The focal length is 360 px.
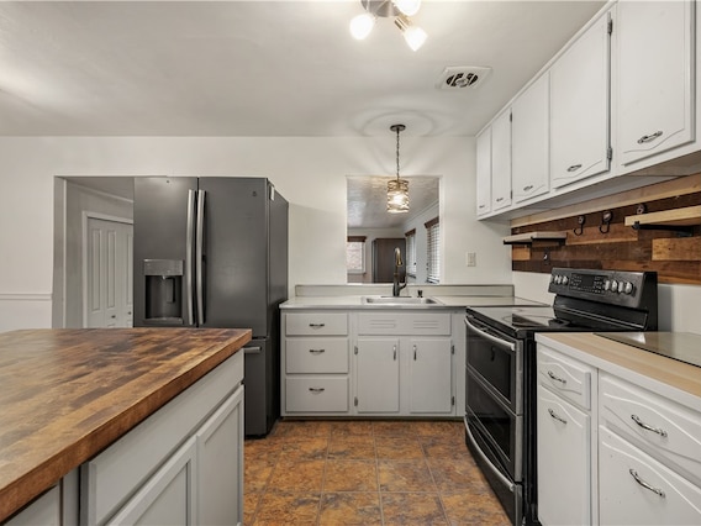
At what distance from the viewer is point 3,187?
129 inches

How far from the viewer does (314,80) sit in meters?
2.28

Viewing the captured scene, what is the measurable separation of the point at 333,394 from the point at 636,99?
8.03 feet

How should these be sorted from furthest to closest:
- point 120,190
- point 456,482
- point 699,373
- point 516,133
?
point 120,190 → point 516,133 → point 456,482 → point 699,373

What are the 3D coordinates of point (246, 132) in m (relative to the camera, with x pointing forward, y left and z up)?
(3.20, 0.92, 1.14)

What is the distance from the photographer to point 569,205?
236cm

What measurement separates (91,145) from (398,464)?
3.65 meters

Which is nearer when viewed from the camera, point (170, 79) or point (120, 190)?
point (170, 79)

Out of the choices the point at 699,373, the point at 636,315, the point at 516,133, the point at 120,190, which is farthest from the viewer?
the point at 120,190

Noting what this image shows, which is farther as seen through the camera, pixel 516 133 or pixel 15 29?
pixel 516 133

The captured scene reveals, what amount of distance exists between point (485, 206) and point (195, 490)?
2.73 metres

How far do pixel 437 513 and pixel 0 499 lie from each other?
182 centimetres

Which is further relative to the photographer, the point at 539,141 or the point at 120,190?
the point at 120,190

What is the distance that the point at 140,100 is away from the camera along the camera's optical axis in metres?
2.57

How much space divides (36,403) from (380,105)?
252cm

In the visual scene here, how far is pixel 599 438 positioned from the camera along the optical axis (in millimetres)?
1215

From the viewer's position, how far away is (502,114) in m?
2.62

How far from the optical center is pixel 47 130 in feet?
10.3

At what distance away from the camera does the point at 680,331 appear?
1.55 metres

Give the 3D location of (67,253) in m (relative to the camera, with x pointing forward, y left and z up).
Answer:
(3.44, 2.66, 0.09)

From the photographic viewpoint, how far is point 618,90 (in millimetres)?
1486

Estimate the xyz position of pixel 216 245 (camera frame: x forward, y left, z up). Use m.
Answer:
(2.50, 0.92, 0.12)

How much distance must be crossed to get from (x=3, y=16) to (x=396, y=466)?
3.07m
